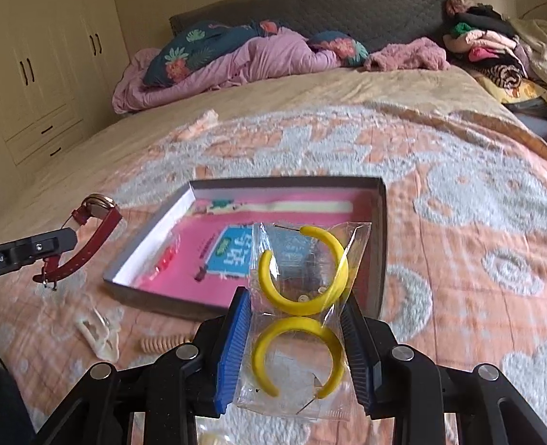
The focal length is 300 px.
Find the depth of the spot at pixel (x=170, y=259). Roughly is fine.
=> 37 cm
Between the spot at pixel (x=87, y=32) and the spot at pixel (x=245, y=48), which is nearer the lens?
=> the spot at pixel (x=245, y=48)
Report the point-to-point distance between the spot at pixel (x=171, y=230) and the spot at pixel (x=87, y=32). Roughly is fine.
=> 280 cm
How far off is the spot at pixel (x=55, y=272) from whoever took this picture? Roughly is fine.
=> 19 cm
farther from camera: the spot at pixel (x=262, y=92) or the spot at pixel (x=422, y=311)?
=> the spot at pixel (x=262, y=92)
